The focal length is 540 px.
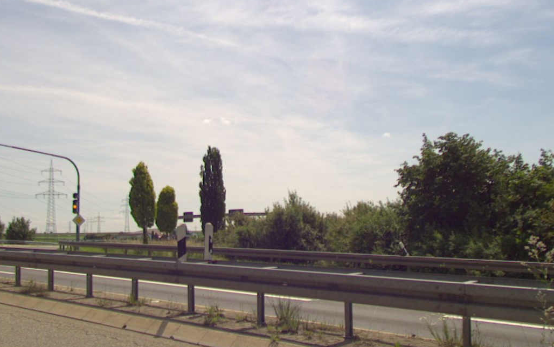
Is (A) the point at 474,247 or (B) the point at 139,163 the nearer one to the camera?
(A) the point at 474,247

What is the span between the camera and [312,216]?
33139 mm

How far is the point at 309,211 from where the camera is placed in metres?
32.9

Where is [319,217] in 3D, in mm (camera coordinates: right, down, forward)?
(2565, 2658, 33120)

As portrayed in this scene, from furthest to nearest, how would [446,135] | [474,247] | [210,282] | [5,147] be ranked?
[5,147] > [446,135] > [474,247] > [210,282]

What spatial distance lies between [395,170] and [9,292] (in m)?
16.6

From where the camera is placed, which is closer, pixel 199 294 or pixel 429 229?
pixel 199 294

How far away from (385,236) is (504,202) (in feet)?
15.1

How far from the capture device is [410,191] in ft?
75.3

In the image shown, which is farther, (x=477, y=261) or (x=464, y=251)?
(x=464, y=251)

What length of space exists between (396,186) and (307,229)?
7696 mm

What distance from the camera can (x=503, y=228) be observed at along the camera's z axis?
1990 centimetres

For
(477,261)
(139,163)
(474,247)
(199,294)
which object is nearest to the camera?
(199,294)

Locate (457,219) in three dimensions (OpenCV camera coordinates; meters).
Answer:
(7.49, 1.91, 23.08)

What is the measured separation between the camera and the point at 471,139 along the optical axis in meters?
22.6

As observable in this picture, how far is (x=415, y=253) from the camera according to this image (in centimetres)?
1979

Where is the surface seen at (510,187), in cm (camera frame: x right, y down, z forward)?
(872, 56, 2094)

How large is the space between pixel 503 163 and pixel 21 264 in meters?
18.1

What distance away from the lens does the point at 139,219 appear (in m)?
34.8

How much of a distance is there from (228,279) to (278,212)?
24501 millimetres

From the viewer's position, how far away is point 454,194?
21836 millimetres

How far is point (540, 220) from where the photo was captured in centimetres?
1909

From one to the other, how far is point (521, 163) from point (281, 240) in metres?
13.7
